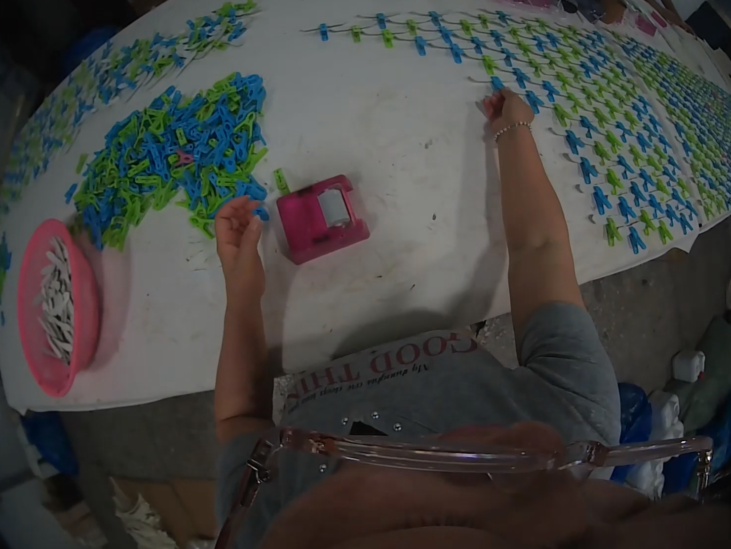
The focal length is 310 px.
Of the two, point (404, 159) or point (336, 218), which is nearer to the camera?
point (336, 218)

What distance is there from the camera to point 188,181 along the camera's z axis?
0.44 meters

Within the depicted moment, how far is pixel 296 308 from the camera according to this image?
43.5 centimetres

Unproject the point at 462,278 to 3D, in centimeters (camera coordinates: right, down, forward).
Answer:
(14.3, 0.7, 43.4)

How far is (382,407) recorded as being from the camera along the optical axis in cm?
25.2

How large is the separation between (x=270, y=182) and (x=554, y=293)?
1.401 feet

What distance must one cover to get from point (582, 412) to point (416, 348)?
0.19 meters

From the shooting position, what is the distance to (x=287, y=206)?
1.360ft

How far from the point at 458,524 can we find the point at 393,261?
0.34 meters

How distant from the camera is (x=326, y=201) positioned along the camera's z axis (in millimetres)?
416

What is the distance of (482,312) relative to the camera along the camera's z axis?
426 mm

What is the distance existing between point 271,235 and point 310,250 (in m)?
0.08

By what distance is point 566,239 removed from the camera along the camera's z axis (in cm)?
32.2

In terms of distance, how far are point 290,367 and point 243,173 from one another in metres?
0.31

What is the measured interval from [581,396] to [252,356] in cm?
37.5

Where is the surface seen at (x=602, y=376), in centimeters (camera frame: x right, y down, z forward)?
(18.4, 8.1, 17.5)

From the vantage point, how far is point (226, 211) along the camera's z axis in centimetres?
34.2

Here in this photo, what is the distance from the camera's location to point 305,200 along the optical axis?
0.41m

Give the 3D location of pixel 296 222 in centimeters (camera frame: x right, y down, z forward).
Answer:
(-9.5, -7.2, 40.9)
